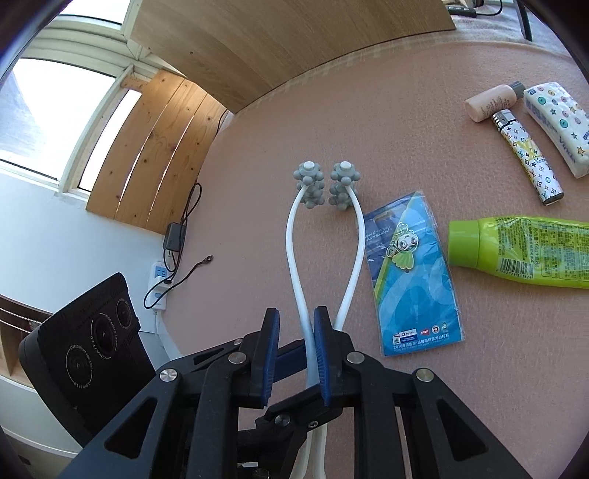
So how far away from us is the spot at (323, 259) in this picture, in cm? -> 20.1 centimetres
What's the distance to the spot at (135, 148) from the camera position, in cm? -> 43.0 centimetres
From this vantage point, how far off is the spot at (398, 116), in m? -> 0.173 metres
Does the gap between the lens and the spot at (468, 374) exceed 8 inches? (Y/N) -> N
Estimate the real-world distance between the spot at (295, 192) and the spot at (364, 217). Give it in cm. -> 10.4 centimetres
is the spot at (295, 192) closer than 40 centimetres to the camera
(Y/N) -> Y
